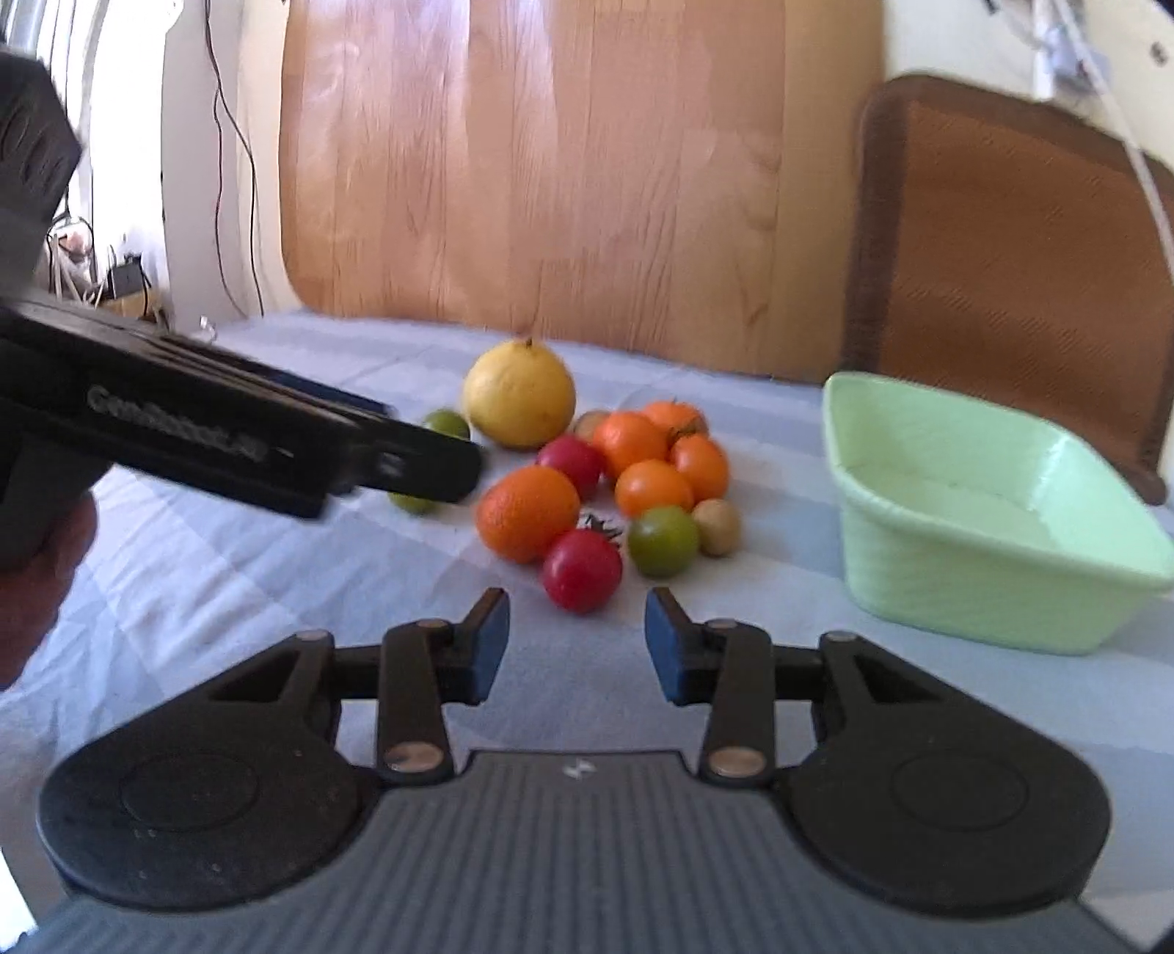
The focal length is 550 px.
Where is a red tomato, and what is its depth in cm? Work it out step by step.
Location: (582, 571)
Edges: (565, 610), (600, 531)
Apparent size = √((600 - 565)² + (610 - 531)²) = 86 px
True size ≈ 3.0 cm
Depth = focal length · true size / apparent size = 550 · 3.0 / 86 = 19.2 cm
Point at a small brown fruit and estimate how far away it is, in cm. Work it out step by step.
Location: (717, 527)
Edges: (712, 500), (726, 556)
Apparent size = √((726 - 712)² + (556 - 500)²) = 58 px
True size ≈ 2.3 cm
Depth = focal length · true size / apparent size = 550 · 2.3 / 58 = 21.8 cm
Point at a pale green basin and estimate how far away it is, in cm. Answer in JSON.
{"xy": [984, 558], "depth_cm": 13.8}
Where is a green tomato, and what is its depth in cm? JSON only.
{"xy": [662, 541], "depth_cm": 19.8}
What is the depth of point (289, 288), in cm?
68.9
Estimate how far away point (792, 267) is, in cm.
41.1
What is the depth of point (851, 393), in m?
0.273
